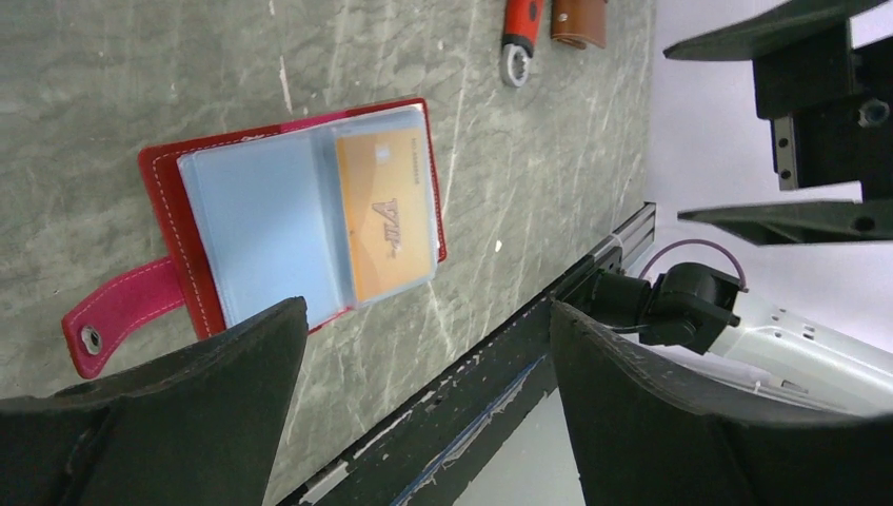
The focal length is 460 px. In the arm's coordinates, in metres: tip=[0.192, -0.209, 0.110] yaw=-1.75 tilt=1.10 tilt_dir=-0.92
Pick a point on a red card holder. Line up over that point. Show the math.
Red card holder: pixel (169, 284)
Spot straight below the gripper: (270, 271)
Gap right in the picture ≈ -0.039 m
Gap up in the picture ≈ 0.000 m
Picture right, in the arm's axes = (cos(yaw), sin(yaw)) = (cos(-1.75), sin(-1.75)) = (-0.178, -0.984)
Picture up, in the arm's axes = (-sin(yaw), cos(yaw)) = (0.984, -0.178)
Move = gap right · picture right + gap up · picture up = -0.039 · (-0.178, -0.984) + 0.000 · (0.984, -0.178) = (0.007, 0.038) m
Target = tip + move = (0.192, -0.209) + (0.007, 0.038) = (0.199, -0.171) m
Distance to move = √(0.007² + 0.038²) = 0.039 m
Already lined up (within 0.02 m)? 0.039 ≥ 0.02, so no
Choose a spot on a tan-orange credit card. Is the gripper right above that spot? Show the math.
Tan-orange credit card: pixel (382, 169)
Spot straight below the gripper: (270, 271)
Gap right in the picture ≈ 0.060 m
Gap up in the picture ≈ 0.046 m
Picture right, in the arm's axes = (cos(yaw), sin(yaw)) = (cos(-1.75), sin(-1.75)) = (-0.178, -0.984)
Picture up, in the arm's axes = (-sin(yaw), cos(yaw)) = (0.984, -0.178)
Move = gap right · picture right + gap up · picture up = 0.060 · (-0.178, -0.984) + 0.046 · (0.984, -0.178) = (0.035, -0.067) m
Target = tip + move = (0.192, -0.209) + (0.035, -0.067) = (0.227, -0.276) m
Distance to move = √(0.035² + (-0.067)²) = 0.076 m
Lined up (within 0.02 m)? 0.076 ≥ 0.02, so no
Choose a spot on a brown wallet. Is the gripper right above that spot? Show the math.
Brown wallet: pixel (584, 26)
Spot straight below the gripper: (270, 271)
Gap right in the picture ≈ 0.297 m
Gap up in the picture ≈ 0.173 m
Picture right, in the arm's axes = (cos(yaw), sin(yaw)) = (cos(-1.75), sin(-1.75)) = (-0.178, -0.984)
Picture up, in the arm's axes = (-sin(yaw), cos(yaw)) = (0.984, -0.178)
Move = gap right · picture right + gap up · picture up = 0.297 · (-0.178, -0.984) + 0.173 · (0.984, -0.178) = (0.117, -0.323) m
Target = tip + move = (0.192, -0.209) + (0.117, -0.323) = (0.309, -0.532) m
Distance to move = √(0.117² + (-0.323)²) = 0.344 m
Lined up (within 0.02 m)? 0.344 ≥ 0.02, so no
